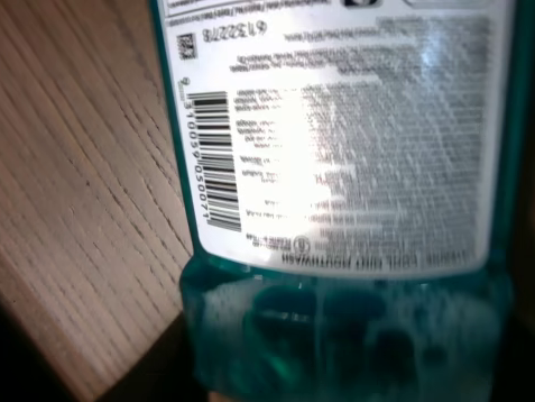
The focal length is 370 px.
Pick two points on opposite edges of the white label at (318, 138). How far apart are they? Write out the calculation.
Real size ≈ 5.5 cm
Edges: (182, 138), (500, 138)
Size in the image = 500 - 182 = 318 px
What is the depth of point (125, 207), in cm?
11.3
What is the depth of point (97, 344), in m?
0.13
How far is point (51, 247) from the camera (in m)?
0.12
